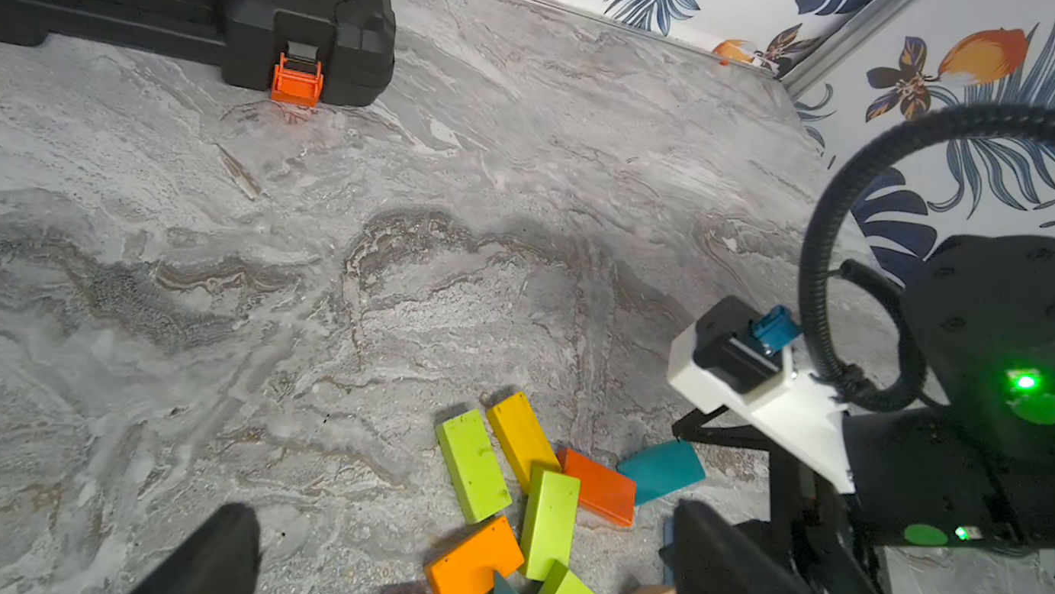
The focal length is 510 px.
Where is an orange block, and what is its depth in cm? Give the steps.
Pixel: (461, 574)
Edges: (458, 545), (490, 590)
Apparent size = √((490 - 458)² + (590 - 545)²) = 55 px
True size ≈ 3.2 cm
Depth = focal length · true size / apparent size = 510 · 3.2 / 55 = 29.7 cm
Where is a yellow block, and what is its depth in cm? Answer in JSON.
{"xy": [512, 418], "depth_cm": 36.8}
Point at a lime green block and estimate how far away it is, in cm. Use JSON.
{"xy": [481, 488], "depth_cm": 33.9}
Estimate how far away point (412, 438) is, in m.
0.347
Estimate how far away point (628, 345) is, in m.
0.456
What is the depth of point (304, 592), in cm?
28.4
